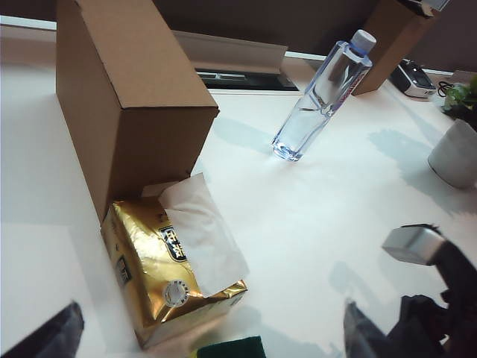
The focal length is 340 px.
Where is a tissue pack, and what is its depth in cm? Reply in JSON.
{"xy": [166, 302], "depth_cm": 29.7}
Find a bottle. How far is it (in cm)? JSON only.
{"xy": [346, 63], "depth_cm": 48.5}
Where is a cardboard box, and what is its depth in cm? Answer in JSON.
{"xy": [139, 111], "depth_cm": 27.5}
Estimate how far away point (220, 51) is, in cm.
72.4
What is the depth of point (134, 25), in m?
0.346
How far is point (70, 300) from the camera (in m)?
0.320
